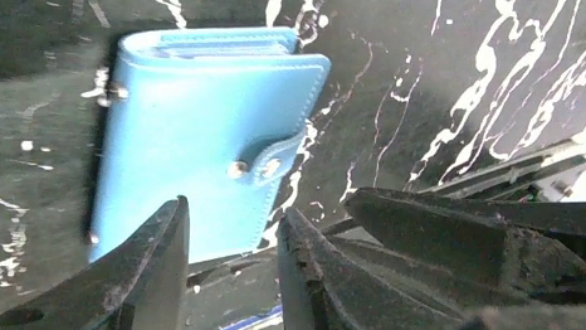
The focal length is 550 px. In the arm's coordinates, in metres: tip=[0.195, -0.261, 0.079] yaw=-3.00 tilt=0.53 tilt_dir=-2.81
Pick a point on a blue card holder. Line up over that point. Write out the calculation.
Blue card holder: at (213, 90)
Where the gripper would land: (156, 104)
Gap right in the picture: about 0.020 m
Gap up in the picture: about -0.001 m
Picture right, in the arm's axes = (cos(yaw), sin(yaw)) = (cos(-3.00), sin(-3.00)) = (-0.990, -0.141)
Picture up, in the arm's axes = (-sin(yaw), cos(yaw)) = (0.141, -0.990)
Move = gap right * picture right + gap up * picture up = 0.020 * (-0.990, -0.141) + (-0.001) * (0.141, -0.990) = (-0.020, -0.002) m
Goal = tip + move = (0.195, -0.261) + (-0.020, -0.002) = (0.175, -0.263) m
Distance to move = sqrt((-0.020)^2 + (-0.002)^2) = 0.02010 m
Lined up before the move (within 0.02 m)? 0.02010 >= 0.02, so no
